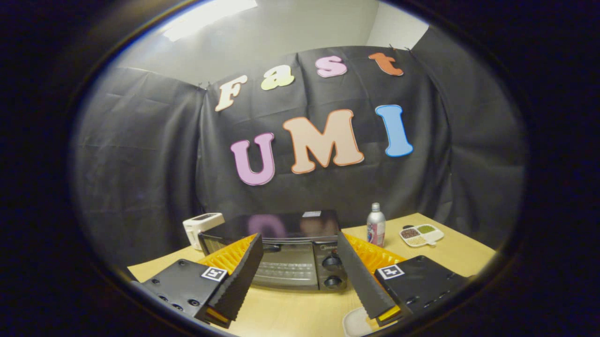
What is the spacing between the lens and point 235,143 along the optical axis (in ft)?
2.874

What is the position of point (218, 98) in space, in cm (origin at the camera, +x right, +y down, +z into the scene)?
(-68.0, -68.7, 92.9)

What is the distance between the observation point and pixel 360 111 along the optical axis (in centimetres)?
67.4

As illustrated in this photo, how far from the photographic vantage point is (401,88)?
59.0cm

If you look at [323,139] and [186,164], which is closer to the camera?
[323,139]

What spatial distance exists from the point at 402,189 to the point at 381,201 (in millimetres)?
135

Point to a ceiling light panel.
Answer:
[210, 16]

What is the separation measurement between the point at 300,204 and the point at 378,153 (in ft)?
1.609

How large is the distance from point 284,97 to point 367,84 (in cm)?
48.4

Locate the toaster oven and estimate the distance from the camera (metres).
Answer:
(281, 252), 0.255 metres

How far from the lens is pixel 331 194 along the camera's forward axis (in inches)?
29.18

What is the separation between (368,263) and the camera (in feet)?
0.270

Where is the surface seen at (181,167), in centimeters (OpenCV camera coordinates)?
(-83.0, -5.6, 78.7)

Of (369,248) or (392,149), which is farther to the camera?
(392,149)

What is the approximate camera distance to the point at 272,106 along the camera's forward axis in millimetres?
795

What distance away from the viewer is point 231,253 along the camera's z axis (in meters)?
0.094

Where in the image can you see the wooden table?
[459, 252]

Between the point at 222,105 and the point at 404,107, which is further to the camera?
the point at 222,105

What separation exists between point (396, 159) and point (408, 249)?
48.4cm

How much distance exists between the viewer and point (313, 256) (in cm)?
24.4
